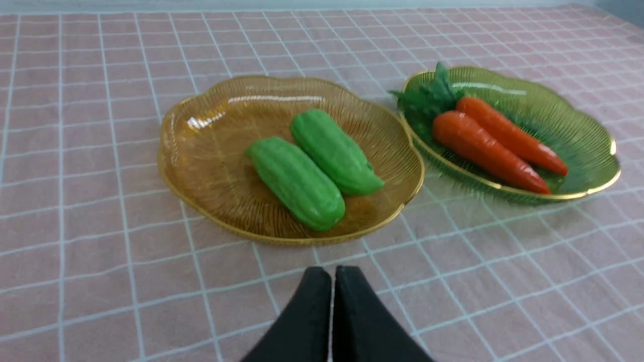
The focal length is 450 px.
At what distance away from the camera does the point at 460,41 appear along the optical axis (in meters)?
0.78

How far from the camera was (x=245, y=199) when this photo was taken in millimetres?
420

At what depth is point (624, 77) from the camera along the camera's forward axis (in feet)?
2.62

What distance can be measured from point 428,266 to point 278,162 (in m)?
0.16

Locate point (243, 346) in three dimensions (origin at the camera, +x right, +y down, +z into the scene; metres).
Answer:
(-0.057, 0.112, 0.320)

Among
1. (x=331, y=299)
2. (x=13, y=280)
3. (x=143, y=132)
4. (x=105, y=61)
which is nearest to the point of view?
(x=331, y=299)

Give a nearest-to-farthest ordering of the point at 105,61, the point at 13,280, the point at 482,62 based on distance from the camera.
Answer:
1. the point at 13,280
2. the point at 105,61
3. the point at 482,62

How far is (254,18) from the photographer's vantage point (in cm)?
70.4

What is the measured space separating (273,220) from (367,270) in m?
0.09

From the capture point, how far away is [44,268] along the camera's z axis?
1.106 ft

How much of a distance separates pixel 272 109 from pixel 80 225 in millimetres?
225

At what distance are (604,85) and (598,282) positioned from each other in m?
0.47

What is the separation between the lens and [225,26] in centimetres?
66.8

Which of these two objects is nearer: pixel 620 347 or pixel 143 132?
pixel 620 347

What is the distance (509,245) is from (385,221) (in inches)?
5.58

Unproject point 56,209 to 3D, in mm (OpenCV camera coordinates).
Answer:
(-222, 19, 379)

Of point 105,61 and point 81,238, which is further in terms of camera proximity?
point 105,61

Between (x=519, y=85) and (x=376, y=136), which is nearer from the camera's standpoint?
(x=376, y=136)

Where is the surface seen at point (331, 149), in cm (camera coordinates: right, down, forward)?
(0.7, -3.5, 42.7)

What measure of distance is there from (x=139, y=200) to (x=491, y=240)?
328 millimetres

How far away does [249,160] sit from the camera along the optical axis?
460mm

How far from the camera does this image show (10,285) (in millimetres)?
323

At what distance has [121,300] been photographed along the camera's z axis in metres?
0.33
